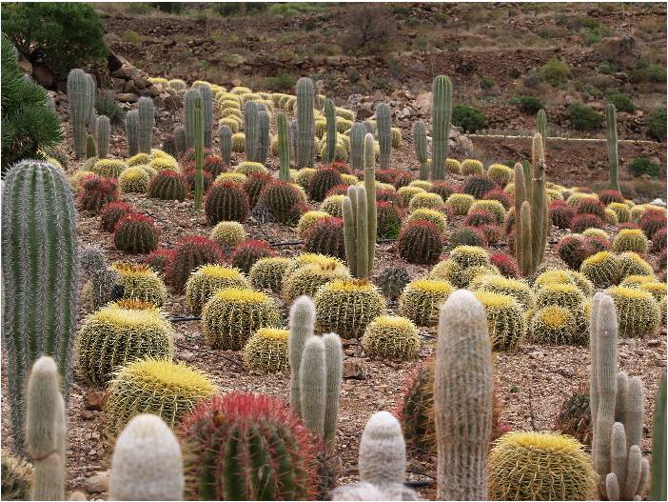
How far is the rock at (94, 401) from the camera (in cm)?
615.6
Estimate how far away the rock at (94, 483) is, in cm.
480.1
